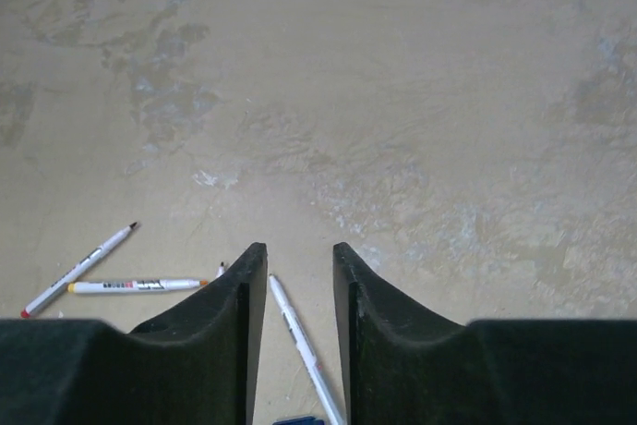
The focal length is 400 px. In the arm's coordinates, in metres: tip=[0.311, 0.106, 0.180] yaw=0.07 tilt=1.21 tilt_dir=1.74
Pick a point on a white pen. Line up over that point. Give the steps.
White pen: pixel (289, 314)
Spot straight below the gripper: (355, 293)
Offset right in the image ≈ -0.050 m
Offset up in the image ≈ -0.016 m
Image right, in the arm's axes = (cos(yaw), sin(yaw)) = (cos(0.07), sin(0.07)) = (0.998, 0.070)
Image up, in the arm's axes = (-sin(yaw), cos(yaw)) = (-0.070, 0.998)
Move = offset right × image right + offset up × image up = -0.050 × (0.998, 0.070) + (-0.016) × (-0.070, 0.998) = (-0.049, -0.019) m
Target = tip + move = (0.311, 0.106) + (-0.049, -0.019) = (0.262, 0.087) m
Length of the move = √((-0.049)² + (-0.019)²) = 0.053 m
Lined up before moving (within 0.02 m)? 0.053 ≥ 0.02, so no
